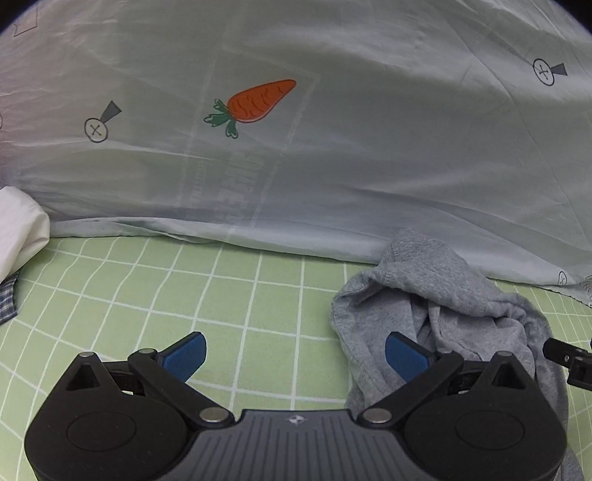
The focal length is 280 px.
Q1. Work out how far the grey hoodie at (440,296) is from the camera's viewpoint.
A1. 18.9 cm

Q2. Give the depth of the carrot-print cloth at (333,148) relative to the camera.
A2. 21.0 cm

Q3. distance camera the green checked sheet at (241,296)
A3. 21.3 cm

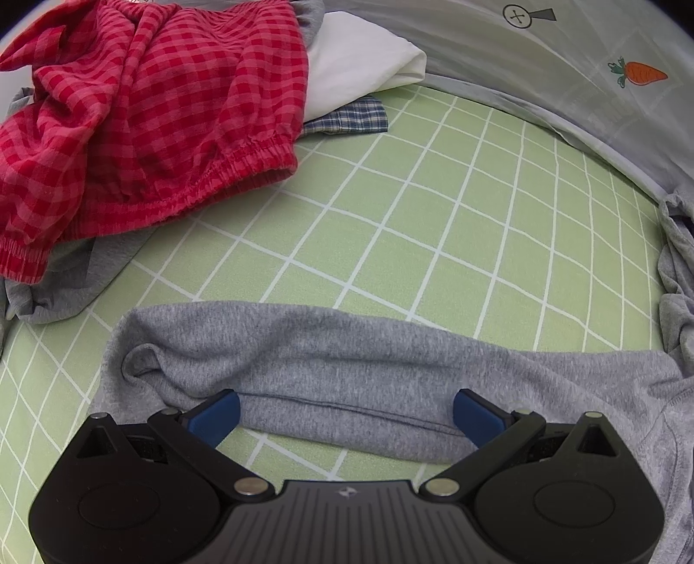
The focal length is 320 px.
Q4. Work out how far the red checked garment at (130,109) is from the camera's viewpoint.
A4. 13.0 cm

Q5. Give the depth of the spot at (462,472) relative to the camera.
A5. 6.5 cm

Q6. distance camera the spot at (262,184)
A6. 19.1 cm

